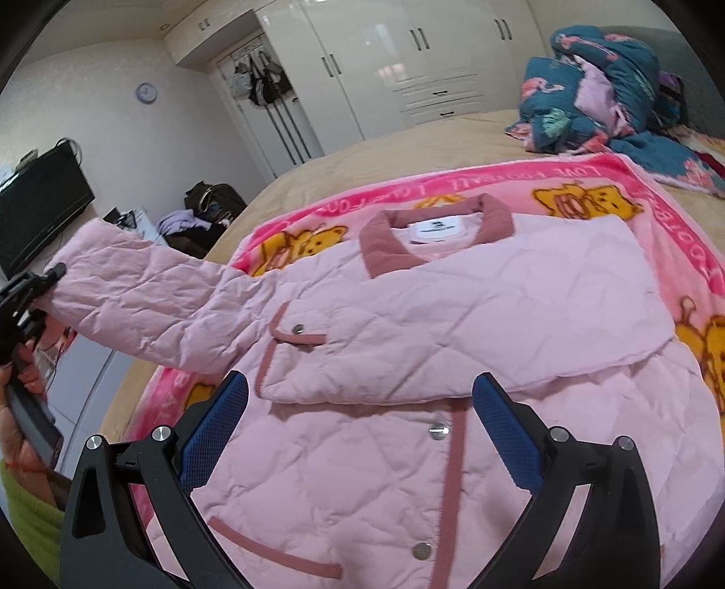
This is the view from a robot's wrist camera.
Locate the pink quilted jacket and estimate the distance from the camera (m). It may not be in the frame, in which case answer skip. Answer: (476, 290), 0.245 metres
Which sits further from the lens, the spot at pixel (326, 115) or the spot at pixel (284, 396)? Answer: the spot at pixel (326, 115)
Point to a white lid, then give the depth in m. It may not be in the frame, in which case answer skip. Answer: skip
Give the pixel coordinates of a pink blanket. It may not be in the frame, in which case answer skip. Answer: (476, 181)
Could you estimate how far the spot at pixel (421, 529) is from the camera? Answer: 0.138 metres
